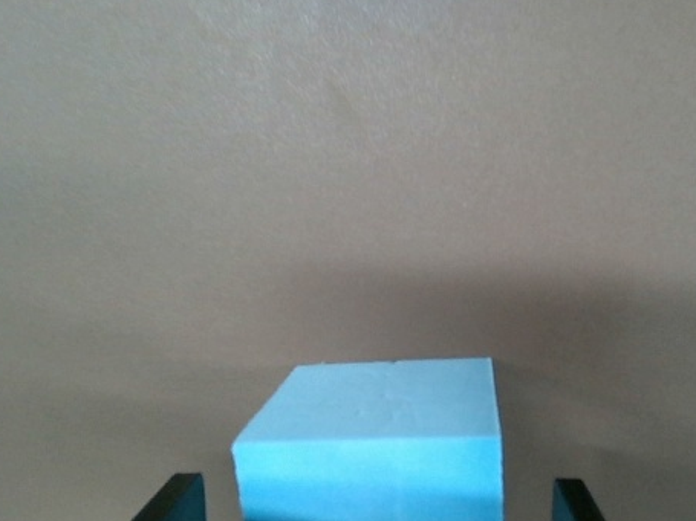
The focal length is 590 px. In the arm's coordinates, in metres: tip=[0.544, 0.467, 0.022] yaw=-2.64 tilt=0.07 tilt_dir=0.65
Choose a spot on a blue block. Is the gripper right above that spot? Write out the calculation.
Blue block: pixel (369, 462)
Going straight down, the gripper lands at: (384, 489)
Offset right in the image ≈ 0.001 m
Offset up in the image ≈ 0.023 m
Image right, in the arm's axes = (cos(yaw), sin(yaw)) = (cos(-2.64), sin(-2.64)) = (-0.877, -0.481)
Image up, in the arm's axes = (-sin(yaw), cos(yaw)) = (0.481, -0.877)
Move = offset right × image right + offset up × image up = 0.001 × (-0.877, -0.481) + 0.023 × (0.481, -0.877) = (0.010, -0.021) m
Goal = tip + move = (0.544, 0.467) + (0.010, -0.021) = (0.554, 0.446) m
Length of the move = √(0.010² + (-0.021)²) = 0.023 m
Lined up (within 0.02 m)? 0.023 ≥ 0.02, so no
